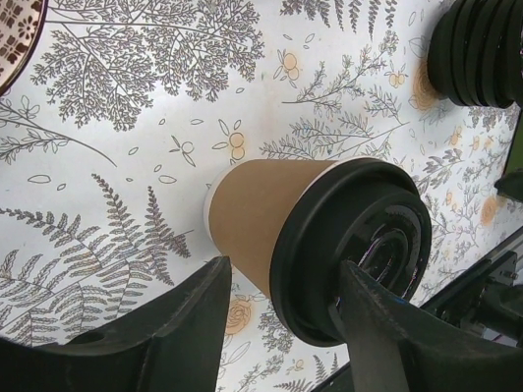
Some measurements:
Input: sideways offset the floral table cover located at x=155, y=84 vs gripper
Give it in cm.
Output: For the floral table cover located at x=155, y=84: 6.6 centimeters to the left.
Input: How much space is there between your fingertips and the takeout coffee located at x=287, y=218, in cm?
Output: 1.9 centimeters.
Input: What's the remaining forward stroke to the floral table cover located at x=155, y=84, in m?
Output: About 0.095 meters.
